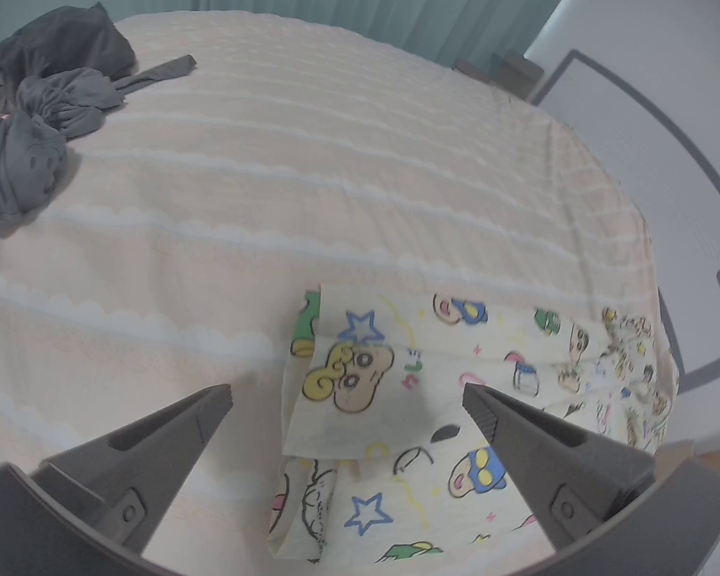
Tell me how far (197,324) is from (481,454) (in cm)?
19.9

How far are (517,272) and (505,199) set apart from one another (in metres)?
0.140

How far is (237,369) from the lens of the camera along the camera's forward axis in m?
0.127

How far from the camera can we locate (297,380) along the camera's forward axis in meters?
0.126

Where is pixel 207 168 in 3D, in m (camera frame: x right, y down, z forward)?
(-0.135, -0.105, 0.179)

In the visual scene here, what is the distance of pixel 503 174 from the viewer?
1.212 feet

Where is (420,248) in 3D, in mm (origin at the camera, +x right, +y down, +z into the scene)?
(54, -35, 215)

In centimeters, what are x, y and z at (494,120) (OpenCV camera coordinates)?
(39.7, -47.5, 56.4)

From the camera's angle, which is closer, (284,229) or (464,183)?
(284,229)

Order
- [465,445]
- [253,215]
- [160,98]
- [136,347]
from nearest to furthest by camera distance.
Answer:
1. [136,347]
2. [465,445]
3. [253,215]
4. [160,98]

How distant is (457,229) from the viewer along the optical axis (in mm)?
247

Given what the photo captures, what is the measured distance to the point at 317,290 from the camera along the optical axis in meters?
0.165

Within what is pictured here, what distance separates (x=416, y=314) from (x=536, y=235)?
0.284m

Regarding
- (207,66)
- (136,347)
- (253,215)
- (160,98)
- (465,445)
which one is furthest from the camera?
(207,66)

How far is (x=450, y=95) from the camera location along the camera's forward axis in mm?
533

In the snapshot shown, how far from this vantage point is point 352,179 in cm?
22.9

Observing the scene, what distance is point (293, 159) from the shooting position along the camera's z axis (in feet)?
0.711

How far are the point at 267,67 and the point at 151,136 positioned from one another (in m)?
0.271

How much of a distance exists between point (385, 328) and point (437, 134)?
14.27 inches

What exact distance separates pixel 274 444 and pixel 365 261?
13.7 cm

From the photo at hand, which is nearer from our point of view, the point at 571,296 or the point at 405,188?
the point at 405,188

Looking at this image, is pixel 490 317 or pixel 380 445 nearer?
pixel 380 445

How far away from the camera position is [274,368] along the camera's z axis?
0.135 m
